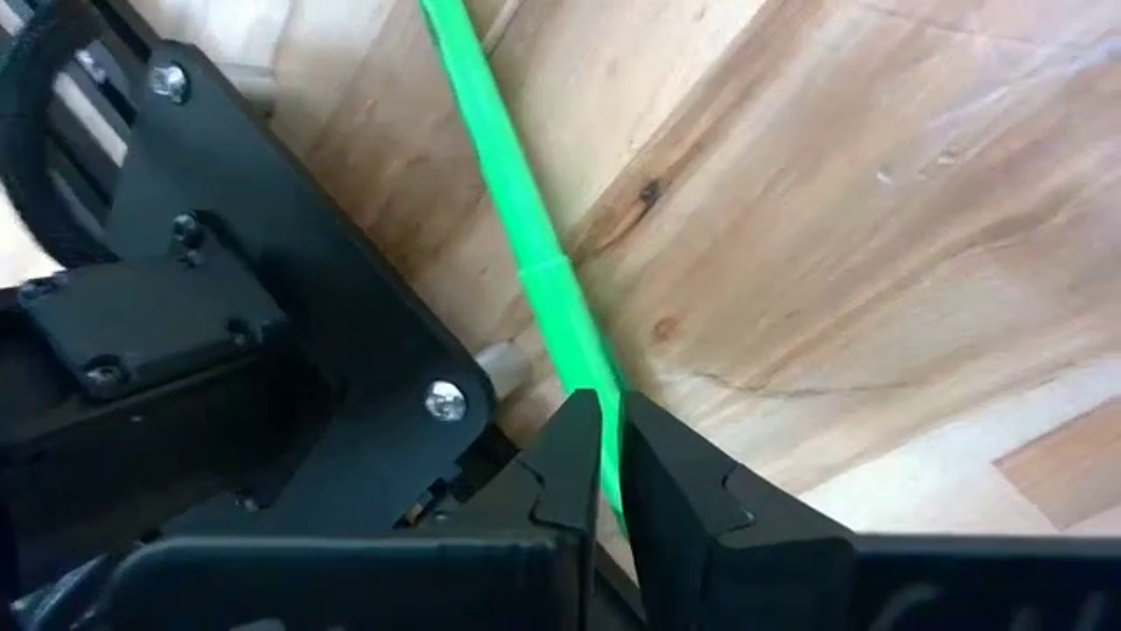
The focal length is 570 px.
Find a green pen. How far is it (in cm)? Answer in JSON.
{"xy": [524, 246], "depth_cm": 12.2}
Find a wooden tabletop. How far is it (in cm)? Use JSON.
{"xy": [841, 263], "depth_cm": 10.6}
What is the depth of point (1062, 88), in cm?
8.6
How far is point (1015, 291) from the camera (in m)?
0.095
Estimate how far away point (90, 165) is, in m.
0.188
